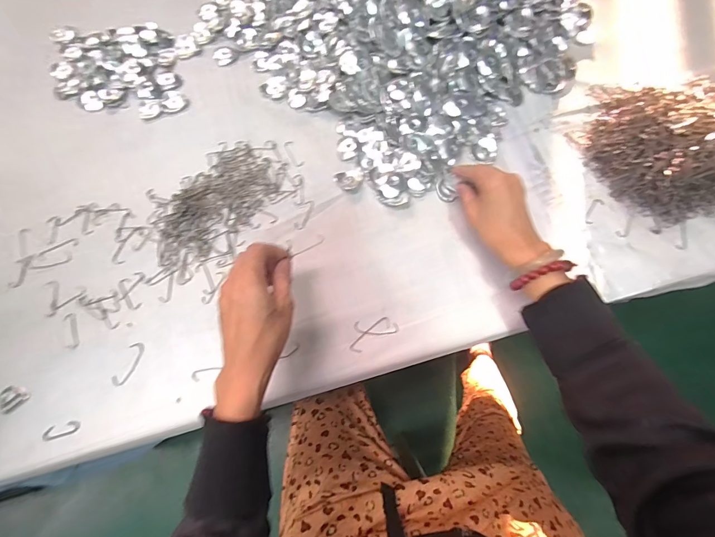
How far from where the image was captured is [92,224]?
0.477m

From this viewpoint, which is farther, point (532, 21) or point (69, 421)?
point (532, 21)

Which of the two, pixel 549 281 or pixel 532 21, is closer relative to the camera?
pixel 549 281

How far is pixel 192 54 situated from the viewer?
558mm

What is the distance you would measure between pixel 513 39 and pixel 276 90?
1.153 feet

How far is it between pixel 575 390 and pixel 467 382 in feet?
2.328

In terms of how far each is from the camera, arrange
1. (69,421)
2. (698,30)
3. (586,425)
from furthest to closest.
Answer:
(698,30) > (69,421) > (586,425)

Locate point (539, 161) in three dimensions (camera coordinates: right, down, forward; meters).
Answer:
(0.245, -0.144, 0.499)

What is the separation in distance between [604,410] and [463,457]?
323 millimetres

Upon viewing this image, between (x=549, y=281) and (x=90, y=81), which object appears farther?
(x=90, y=81)

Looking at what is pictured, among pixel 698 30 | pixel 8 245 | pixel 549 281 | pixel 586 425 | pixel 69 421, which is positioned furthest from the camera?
pixel 698 30

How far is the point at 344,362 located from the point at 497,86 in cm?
43.4

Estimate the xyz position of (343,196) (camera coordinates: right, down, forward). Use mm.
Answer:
(-18, -94, 482)

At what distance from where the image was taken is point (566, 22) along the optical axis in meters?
0.552

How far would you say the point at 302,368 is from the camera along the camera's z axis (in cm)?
41.8

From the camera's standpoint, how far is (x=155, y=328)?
432 millimetres

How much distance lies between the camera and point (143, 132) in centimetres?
51.8

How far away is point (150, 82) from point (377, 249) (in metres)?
0.414

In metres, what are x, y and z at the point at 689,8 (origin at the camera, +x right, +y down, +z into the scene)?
(0.529, -0.415, 0.592)

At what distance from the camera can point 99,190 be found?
1.609ft

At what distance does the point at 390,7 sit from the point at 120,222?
0.461m

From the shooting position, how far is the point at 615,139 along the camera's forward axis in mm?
463

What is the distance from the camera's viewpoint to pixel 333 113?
528mm
